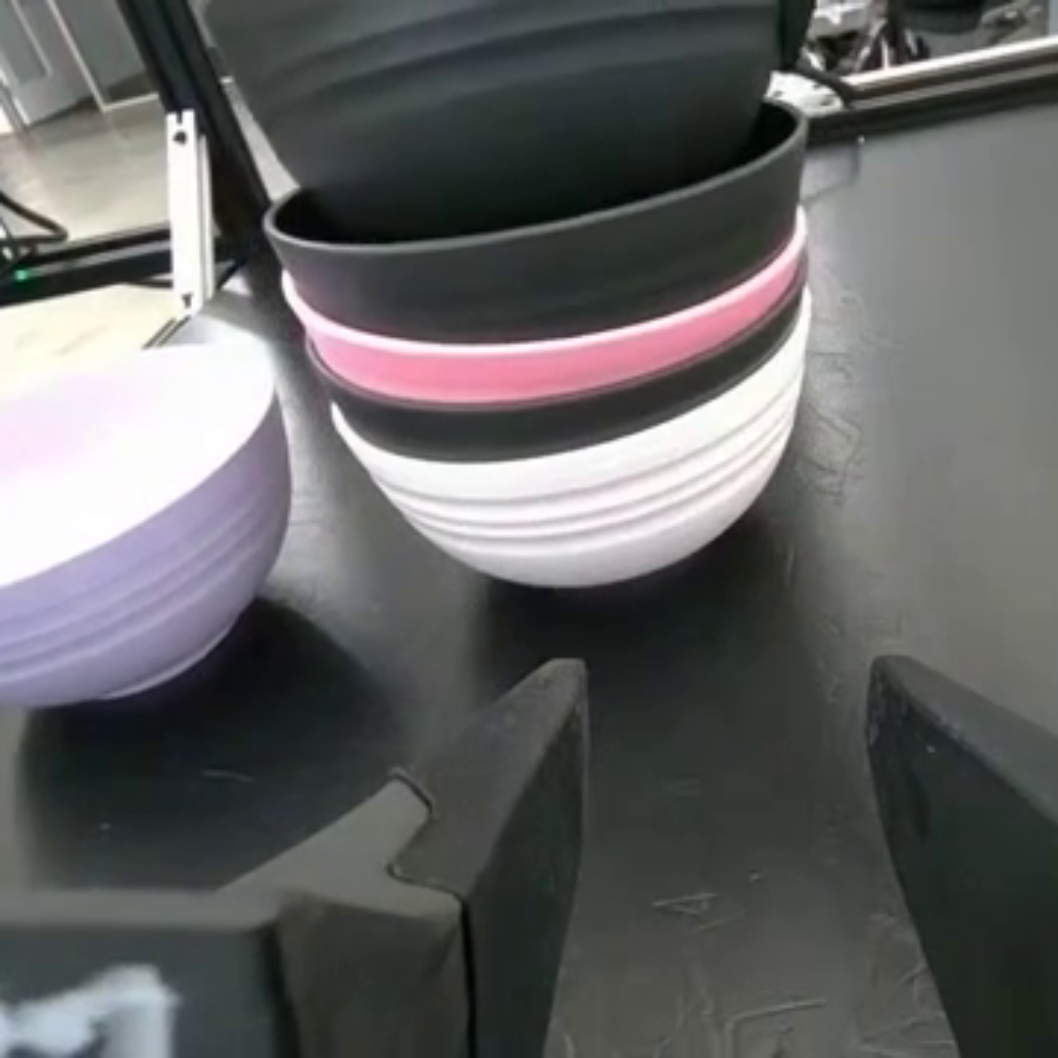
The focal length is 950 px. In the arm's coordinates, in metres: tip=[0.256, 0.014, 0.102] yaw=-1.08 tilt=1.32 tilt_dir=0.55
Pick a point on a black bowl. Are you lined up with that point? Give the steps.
Black bowl: pixel (489, 83)
Where the gripper would land if lowered vertically: below the image
Error right in the image ~ -0.034 m
Error up in the image ~ 0.147 m
Image right, in the arm's axes = (cos(yaw), sin(yaw)) = (cos(-1.08), sin(-1.08)) = (0.471, -0.882)
Image up, in the arm's axes = (-sin(yaw), cos(yaw)) = (0.882, 0.471)
Move = error right * image right + error up * image up = -0.034 * (0.471, -0.882) + 0.147 * (0.882, 0.471) = (0.114, 0.099) m
Goal = tip + move = (0.256, 0.014) + (0.114, 0.099) = (0.370, 0.113) m
Distance to move = sqrt(0.114**2 + 0.099**2) = 0.151 m
Lined up (within 0.02 m)? 0.151 >= 0.02, so no
